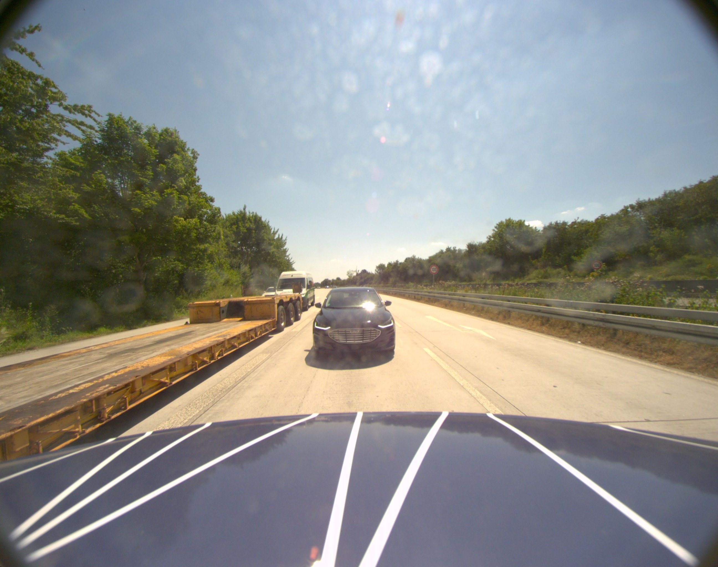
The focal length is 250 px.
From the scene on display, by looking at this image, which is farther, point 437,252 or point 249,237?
point 437,252

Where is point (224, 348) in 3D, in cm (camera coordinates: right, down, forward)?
(-266, 123, 494)

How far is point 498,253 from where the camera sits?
36914 mm

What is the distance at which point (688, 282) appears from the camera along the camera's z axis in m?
15.4

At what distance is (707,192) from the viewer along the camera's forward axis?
17.0 m

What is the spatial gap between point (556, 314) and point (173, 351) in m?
9.41

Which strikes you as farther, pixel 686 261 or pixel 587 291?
pixel 686 261

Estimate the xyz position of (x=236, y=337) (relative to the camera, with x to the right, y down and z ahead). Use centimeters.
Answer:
(-288, 119, 585)

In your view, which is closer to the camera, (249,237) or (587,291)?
(587,291)

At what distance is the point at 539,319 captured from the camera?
7781 mm

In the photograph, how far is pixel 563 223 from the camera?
91.9ft

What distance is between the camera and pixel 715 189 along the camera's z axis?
664 inches

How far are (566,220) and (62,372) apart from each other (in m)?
38.2

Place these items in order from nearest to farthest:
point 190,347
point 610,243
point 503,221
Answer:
point 190,347, point 610,243, point 503,221

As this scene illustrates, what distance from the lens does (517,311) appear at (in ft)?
29.7

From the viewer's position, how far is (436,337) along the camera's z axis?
24.7 feet

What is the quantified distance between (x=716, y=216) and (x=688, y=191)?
241 centimetres

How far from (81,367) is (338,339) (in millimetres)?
4073

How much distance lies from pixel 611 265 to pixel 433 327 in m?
23.9

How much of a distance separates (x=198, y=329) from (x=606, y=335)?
36.5 feet

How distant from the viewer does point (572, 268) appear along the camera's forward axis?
85.7ft

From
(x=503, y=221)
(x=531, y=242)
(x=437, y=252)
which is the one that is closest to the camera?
(x=531, y=242)

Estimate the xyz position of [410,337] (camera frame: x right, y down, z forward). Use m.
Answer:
(1.54, 1.56, 7.75)
